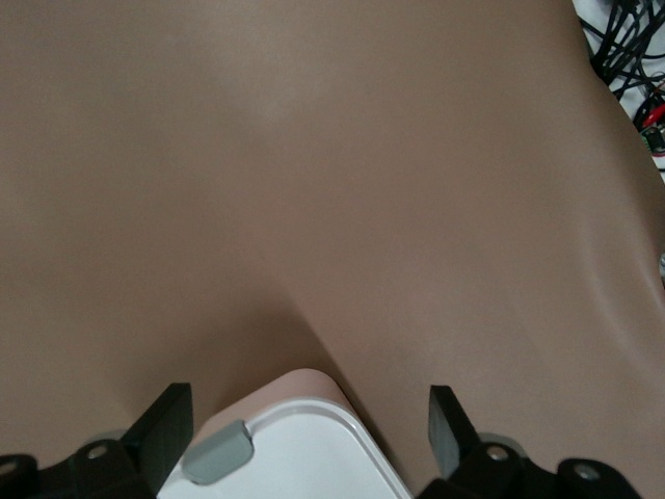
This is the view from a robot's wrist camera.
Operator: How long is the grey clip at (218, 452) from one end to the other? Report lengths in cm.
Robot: 6.7 cm.
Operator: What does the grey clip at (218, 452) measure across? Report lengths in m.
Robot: 0.037 m.
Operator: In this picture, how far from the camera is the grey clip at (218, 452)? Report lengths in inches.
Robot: 13.6 in.
